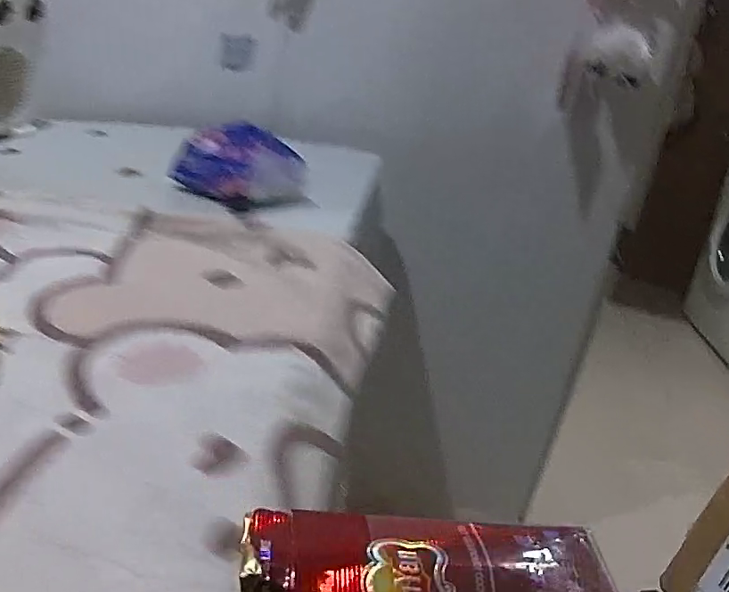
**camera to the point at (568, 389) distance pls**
Around 1.201 m

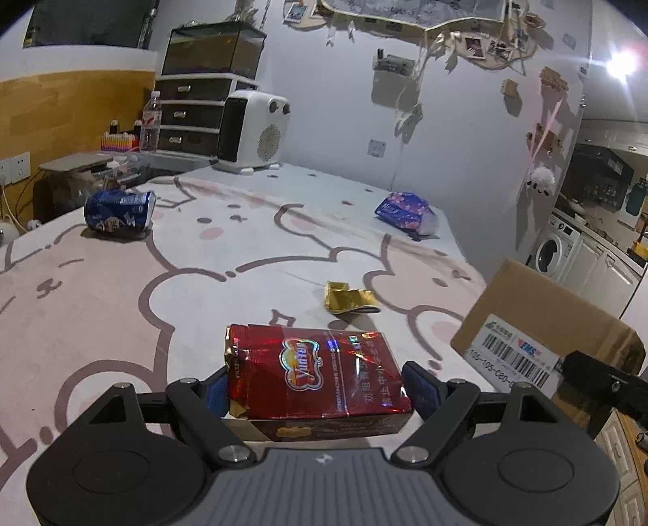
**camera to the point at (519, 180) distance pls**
Around 0.832 m

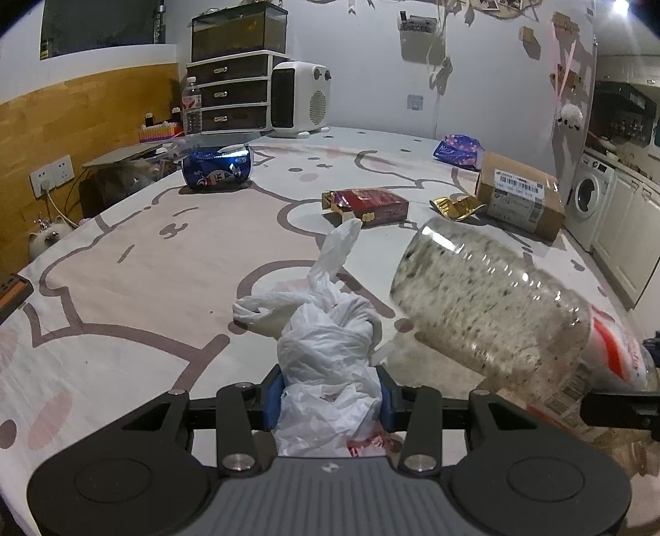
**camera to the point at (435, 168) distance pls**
Around 0.533 m

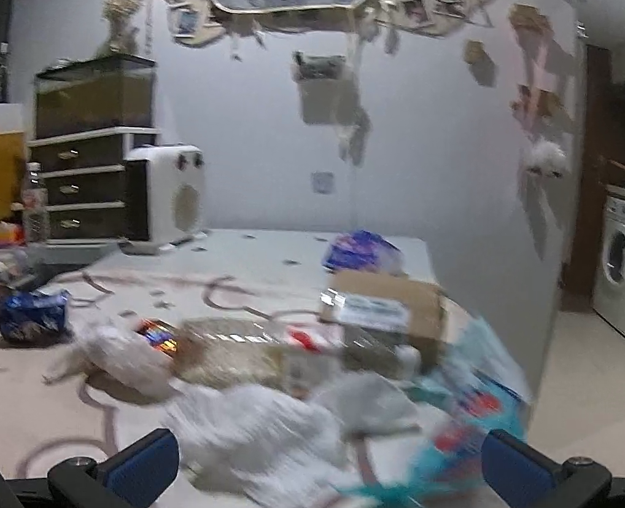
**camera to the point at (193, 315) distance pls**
Around 0.622 m

